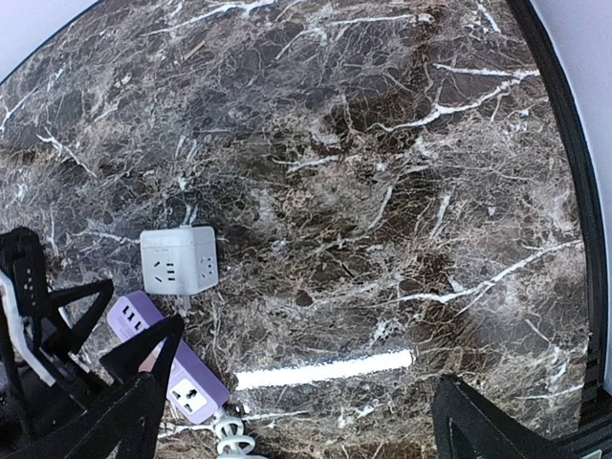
If you were aiming the camera, would you swing it right or left to put the white cube adapter dead centre? Return JSON.
=> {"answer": "left"}
For a loop over y counting down from height-1 in top-left-origin pixel coordinates, which is reached first, the white cube adapter or the purple power strip? Return JSON.
=> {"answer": "the purple power strip"}
Taking x to grow rightward, would the offset dx = x_object - x_centre for the white cube adapter be negative or positive? Return JSON.
=> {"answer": "negative"}
If the gripper swept sideways toward the purple power strip, which of its sides, left or right, would the gripper reach first, as seen from the camera? Return JSON.
=> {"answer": "right"}
If you crop this photo from the top edge downward, is the purple power strip the last of the two to be cut away, compared with the white cube adapter? Return JSON.
=> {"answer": "yes"}
To tow the purple power strip closer to the centre of the photo, which side of it should the rope be tied to, left or right? Return JSON.
=> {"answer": "right"}
